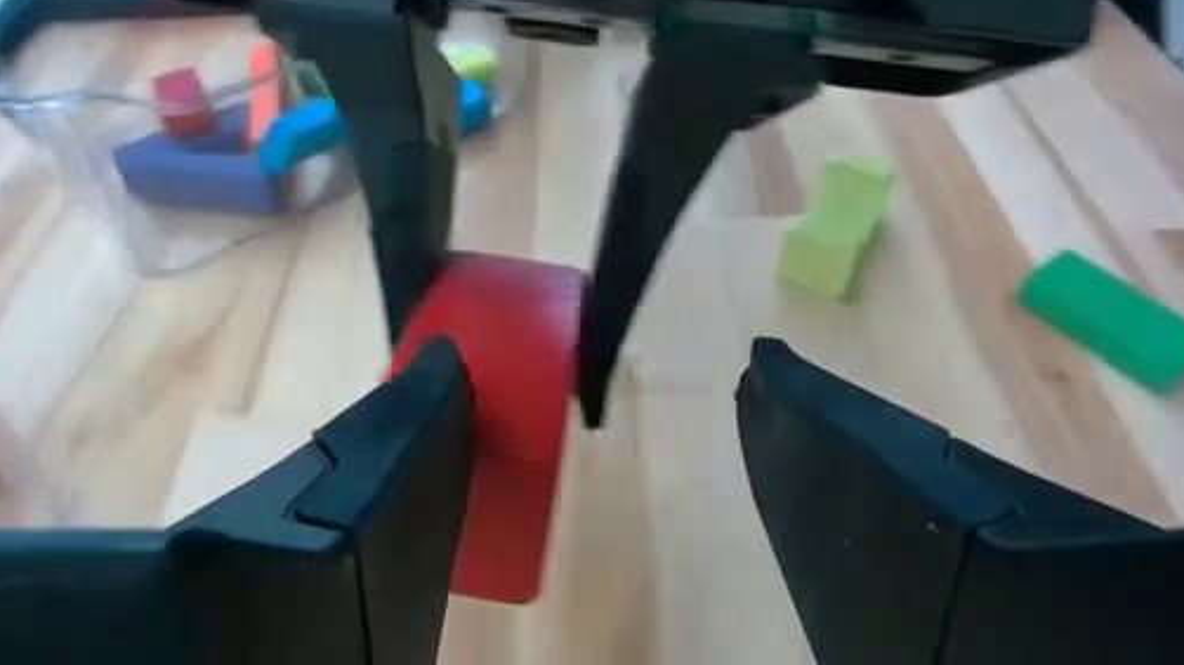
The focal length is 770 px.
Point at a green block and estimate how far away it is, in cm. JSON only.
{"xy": [1149, 343], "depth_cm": 28.6}
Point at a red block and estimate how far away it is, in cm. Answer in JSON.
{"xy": [501, 303], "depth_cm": 13.4}
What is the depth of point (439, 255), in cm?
15.4
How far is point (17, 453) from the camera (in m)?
0.297
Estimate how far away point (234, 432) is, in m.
0.298
